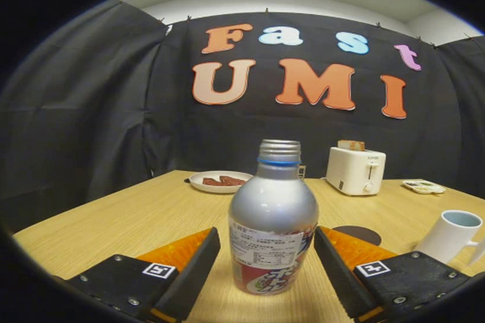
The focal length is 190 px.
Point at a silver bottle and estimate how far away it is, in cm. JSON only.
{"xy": [272, 220], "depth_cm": 11.7}
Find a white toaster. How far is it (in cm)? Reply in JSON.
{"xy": [354, 171], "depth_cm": 51.3}
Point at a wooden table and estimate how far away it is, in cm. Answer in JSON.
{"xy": [125, 220], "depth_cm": 30.7}
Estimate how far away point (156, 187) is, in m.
0.556
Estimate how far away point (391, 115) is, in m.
0.750
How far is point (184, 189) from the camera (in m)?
0.556
